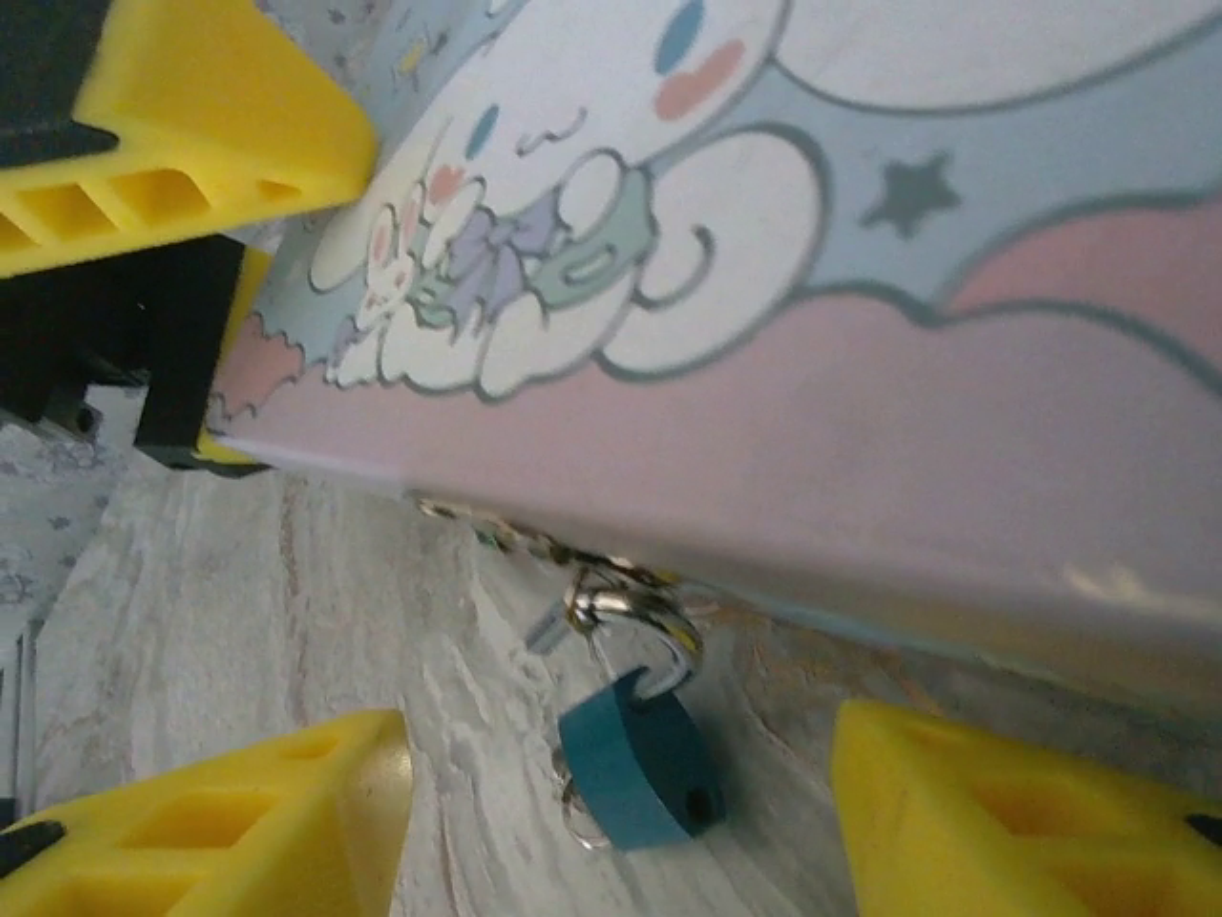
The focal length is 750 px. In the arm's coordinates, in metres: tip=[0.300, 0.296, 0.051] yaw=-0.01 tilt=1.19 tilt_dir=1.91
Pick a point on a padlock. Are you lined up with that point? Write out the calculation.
Padlock: at (627, 749)
Where the gripper would land, going straight down: (768, 780)
Error right in the image ≈ -0.010 m
Error up in the image ≈ 0.003 m
Image right, in the arm's axes = (cos(yaw), sin(yaw)) = (cos(-0.01), sin(-0.01)) = (1.000, -0.010)
Image up, in the arm's axes = (-sin(yaw), cos(yaw)) = (0.010, 1.000)
Move = error right × image right + error up × image up = -0.010 × (1.000, -0.010) + 0.003 × (0.010, 1.000) = (-0.010, 0.003) m
New position = tip + move = (0.300, 0.296) + (-0.010, 0.003) = (0.290, 0.299) m
Distance to move = √((-0.010)² + 0.003²) = 0.010 m
Lined up (within 0.02 m)? 0.010 < 0.02, so yes
